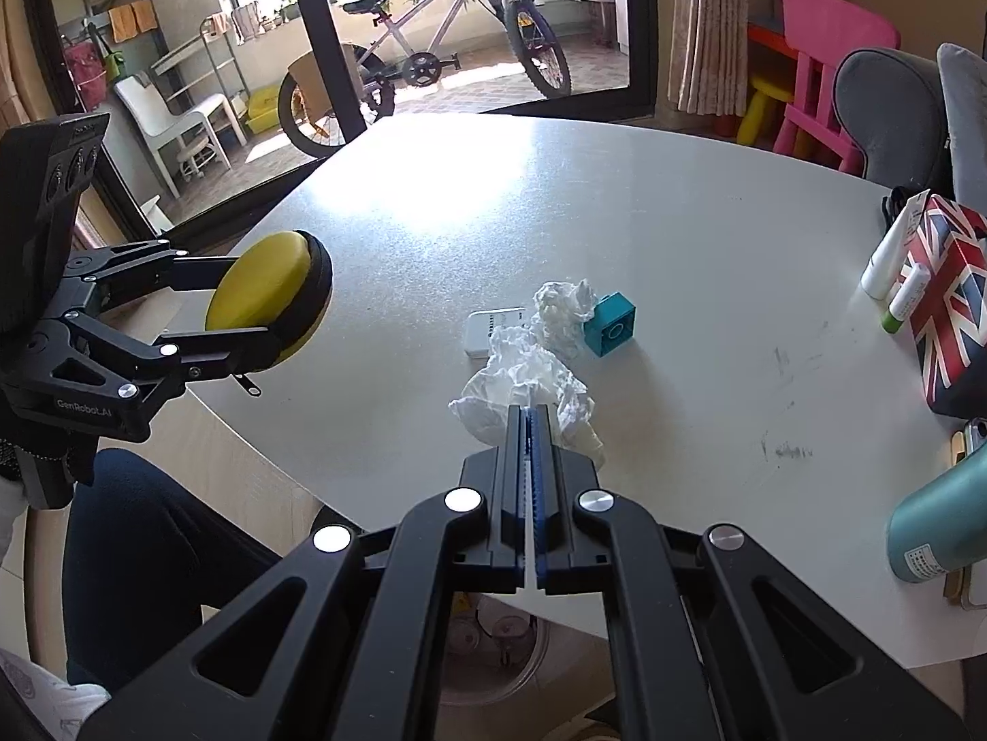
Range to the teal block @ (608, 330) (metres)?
About 0.274 meters.
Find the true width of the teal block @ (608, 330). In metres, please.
About 0.041 meters.
